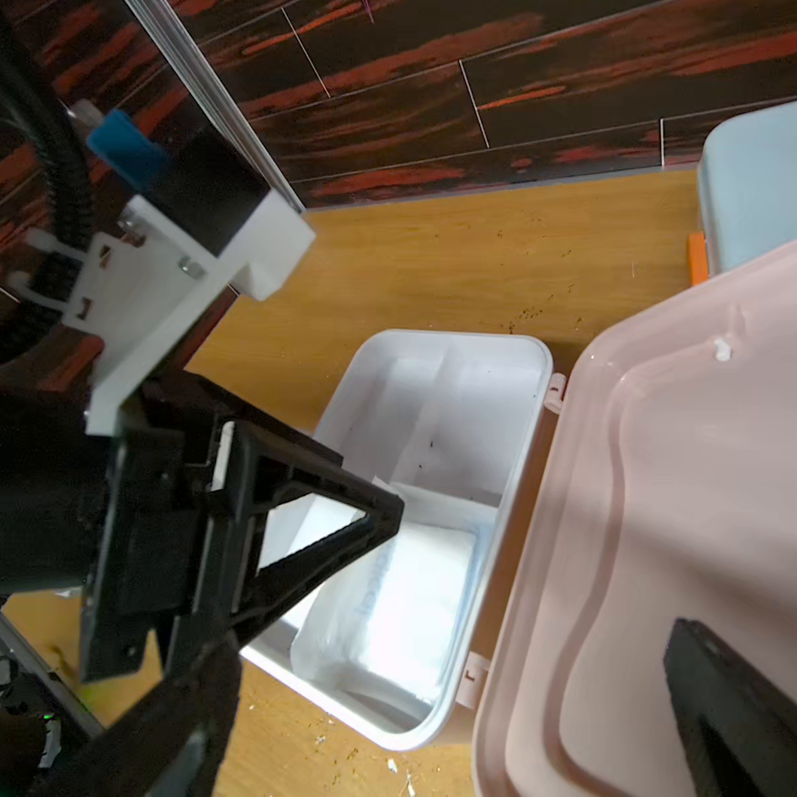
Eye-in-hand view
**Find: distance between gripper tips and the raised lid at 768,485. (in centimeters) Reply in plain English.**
The gap between the jaw tips and the raised lid at 768,485 is about 13.7 centimetres.

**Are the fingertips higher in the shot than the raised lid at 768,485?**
No.

